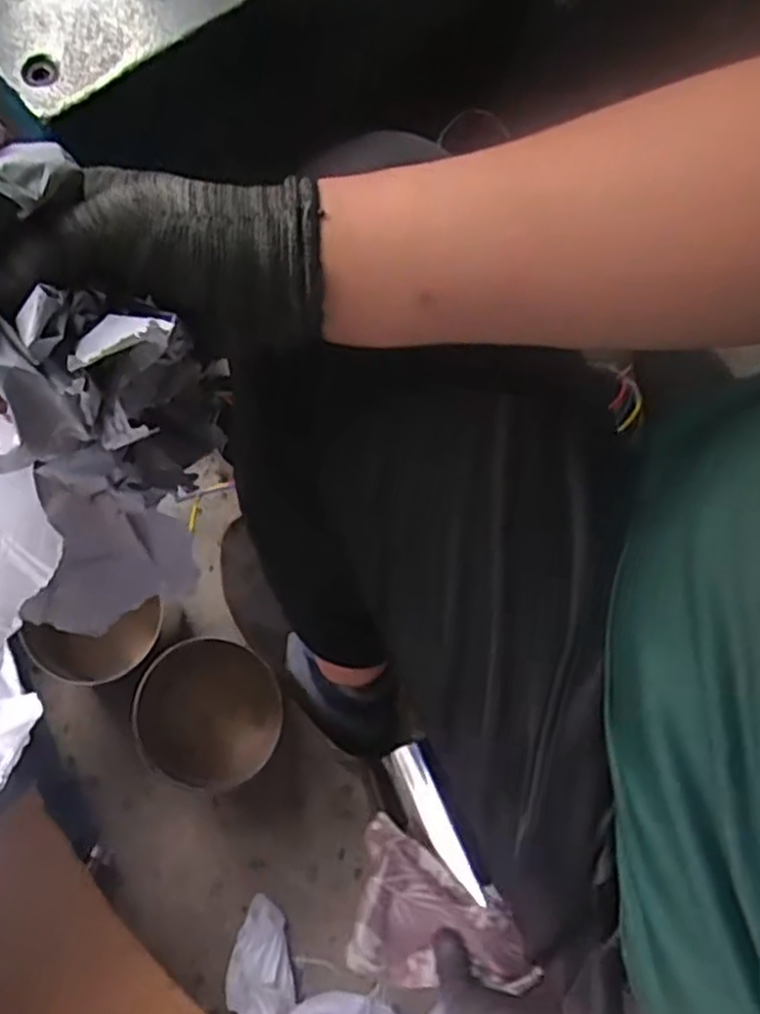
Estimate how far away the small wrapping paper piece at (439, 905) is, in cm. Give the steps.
Endpoints: (366, 832), (539, 975)
Actual span: about 17.3 cm
Span in the image = sqrt((539 - 366)^2 + (975 - 832)^2) = 224 px
Focal length: about 780 px
Distance from the camera = focal length * actual span / span in the image = 780 * 17.3 / 224 = 60.2 cm
